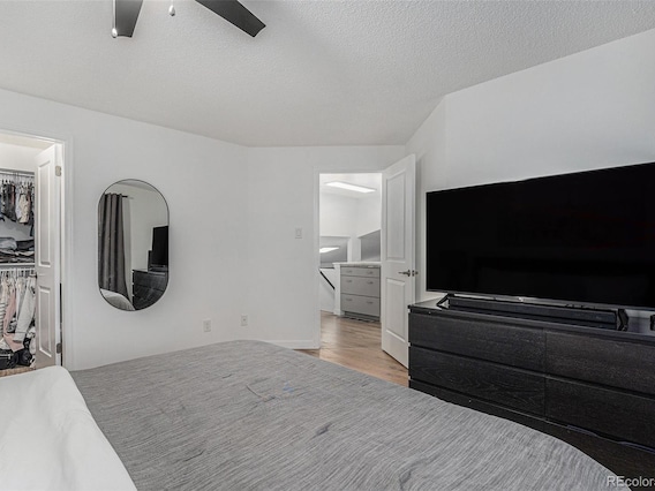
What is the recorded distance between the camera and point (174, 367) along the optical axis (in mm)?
1554

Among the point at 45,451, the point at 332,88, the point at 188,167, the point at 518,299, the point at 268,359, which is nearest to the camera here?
the point at 45,451

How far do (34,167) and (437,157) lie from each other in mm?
3844

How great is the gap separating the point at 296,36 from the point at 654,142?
78.0 inches

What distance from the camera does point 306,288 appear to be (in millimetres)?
4083

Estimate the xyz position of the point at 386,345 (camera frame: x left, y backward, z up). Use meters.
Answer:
(-0.62, -3.87, -1.06)

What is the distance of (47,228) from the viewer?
3.05m

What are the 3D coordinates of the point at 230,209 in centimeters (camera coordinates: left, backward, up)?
(108, -394, 40)

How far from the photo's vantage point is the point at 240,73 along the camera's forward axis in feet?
7.72

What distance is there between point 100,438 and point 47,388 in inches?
18.9

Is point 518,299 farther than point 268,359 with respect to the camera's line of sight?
Yes

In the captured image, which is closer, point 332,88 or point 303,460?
point 303,460

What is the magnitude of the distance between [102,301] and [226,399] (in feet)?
7.64

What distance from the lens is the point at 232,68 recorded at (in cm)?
229

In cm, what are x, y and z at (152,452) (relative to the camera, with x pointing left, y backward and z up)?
(45, -91, -53)

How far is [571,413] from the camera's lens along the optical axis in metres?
1.72

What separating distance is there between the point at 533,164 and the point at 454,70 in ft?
2.59

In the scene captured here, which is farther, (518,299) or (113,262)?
(113,262)

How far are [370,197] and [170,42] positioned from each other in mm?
5265

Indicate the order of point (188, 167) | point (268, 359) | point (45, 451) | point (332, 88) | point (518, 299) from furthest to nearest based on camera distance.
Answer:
1. point (188, 167)
2. point (332, 88)
3. point (518, 299)
4. point (268, 359)
5. point (45, 451)

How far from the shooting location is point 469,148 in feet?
8.81

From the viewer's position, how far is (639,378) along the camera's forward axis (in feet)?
5.13

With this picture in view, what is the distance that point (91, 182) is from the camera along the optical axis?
294 cm
